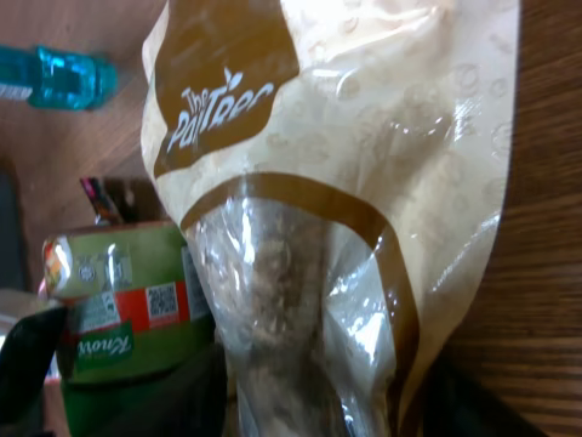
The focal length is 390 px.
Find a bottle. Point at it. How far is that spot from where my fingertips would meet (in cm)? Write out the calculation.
Where the fingertips would meet: at (321, 362), depth ≈ 9.5 cm
Bottle: at (44, 77), depth ≈ 24.6 cm
Forward = object depth − fingertip depth = 24.6 − 9.5 = 15.1 cm
Right of the fingertips ≈ -17.6 cm
Down from the fingertips ≈ -12.4 cm
Distance = √(forward² + right² + down²) = √(15.1² + (-17.6)² + (-12.4)²) = 26.3 cm
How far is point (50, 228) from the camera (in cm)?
36.8
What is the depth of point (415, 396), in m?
0.086
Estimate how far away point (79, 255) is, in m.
0.147
